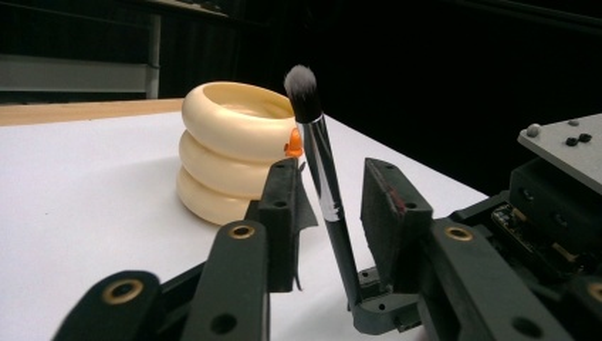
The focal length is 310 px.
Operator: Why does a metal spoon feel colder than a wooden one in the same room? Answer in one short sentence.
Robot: Metal conducts heat away from your hand faster than wood does.
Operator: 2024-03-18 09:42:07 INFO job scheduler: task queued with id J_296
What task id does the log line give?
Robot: The id is J_296.
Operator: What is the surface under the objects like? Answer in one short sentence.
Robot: It is a flat white surface.
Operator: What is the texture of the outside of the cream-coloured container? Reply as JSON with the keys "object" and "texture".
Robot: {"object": "cream-coloured container", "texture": "smooth, with rounded stacked rings"}
Operator: What's the distance from my viewpoint to the grey-white tuft at (301, 78)? [inches]
Robot: The grey-white tuft at (301, 78) appears at a camera distance of 3.0 inches.
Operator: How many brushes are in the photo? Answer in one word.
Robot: One
